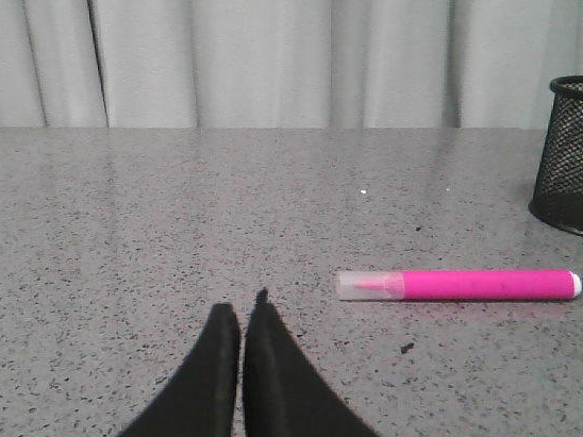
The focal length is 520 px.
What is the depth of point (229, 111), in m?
0.630
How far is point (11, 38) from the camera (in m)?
0.575
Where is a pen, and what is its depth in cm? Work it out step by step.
Pixel: (457, 286)
Endpoints: (458, 270), (459, 300)
Size in the image = √((459 − 458)² + (300 − 270)²) = 30 px
Physical size ≈ 1.6 cm
Depth = focal length × physical size / size in the image = 520 × 1.6 / 30 = 27.7 cm
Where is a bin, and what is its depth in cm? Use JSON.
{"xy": [561, 155], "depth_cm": 36.5}
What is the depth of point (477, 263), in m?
0.328
